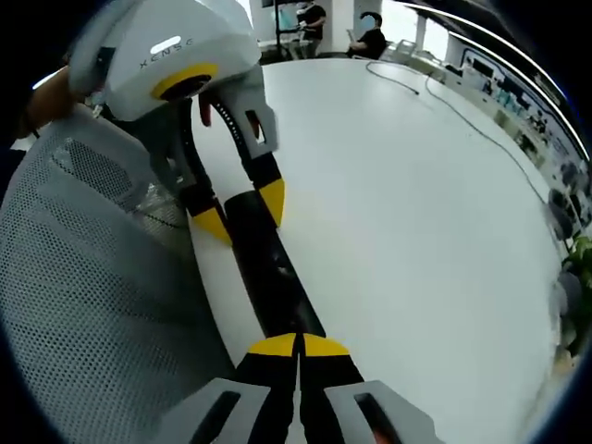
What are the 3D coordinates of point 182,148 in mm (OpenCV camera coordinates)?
(-78, -61, 107)

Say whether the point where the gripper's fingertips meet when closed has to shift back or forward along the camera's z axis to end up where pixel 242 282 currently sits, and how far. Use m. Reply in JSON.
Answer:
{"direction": "forward", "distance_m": 0.033}

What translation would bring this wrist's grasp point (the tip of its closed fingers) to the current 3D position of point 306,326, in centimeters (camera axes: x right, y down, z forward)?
(-0.4, 0.9, 0.3)

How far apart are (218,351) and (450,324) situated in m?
0.21

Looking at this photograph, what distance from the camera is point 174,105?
0.268 feet

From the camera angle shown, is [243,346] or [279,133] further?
[279,133]

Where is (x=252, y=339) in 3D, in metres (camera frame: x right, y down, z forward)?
(-0.035, 0.081, 0.138)

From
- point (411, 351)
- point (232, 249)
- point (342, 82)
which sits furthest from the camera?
point (342, 82)

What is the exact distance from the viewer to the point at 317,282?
15.8cm

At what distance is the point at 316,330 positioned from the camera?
0.13 m

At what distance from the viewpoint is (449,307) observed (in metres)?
0.13

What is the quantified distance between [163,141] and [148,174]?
5.32 inches

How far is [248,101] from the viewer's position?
10.5cm

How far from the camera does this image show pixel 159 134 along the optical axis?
90 millimetres

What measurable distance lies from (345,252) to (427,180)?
0.16 metres

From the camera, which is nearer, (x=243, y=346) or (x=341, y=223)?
(x=243, y=346)

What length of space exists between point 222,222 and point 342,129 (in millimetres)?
229

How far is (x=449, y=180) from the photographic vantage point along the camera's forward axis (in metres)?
0.21

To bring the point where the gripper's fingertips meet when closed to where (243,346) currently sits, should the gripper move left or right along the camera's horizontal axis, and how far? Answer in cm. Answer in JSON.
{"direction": "left", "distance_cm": 5.3}

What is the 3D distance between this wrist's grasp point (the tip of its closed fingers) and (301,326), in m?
0.01

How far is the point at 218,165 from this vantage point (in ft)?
0.76

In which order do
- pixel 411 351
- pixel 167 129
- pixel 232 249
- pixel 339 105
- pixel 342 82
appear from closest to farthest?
pixel 167 129 < pixel 411 351 < pixel 232 249 < pixel 339 105 < pixel 342 82

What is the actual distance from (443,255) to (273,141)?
193 millimetres

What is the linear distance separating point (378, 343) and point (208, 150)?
319 mm

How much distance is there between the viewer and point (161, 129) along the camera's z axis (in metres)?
0.09

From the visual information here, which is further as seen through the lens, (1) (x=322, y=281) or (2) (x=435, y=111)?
(2) (x=435, y=111)

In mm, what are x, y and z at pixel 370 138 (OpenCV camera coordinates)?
(110, -147, 248)
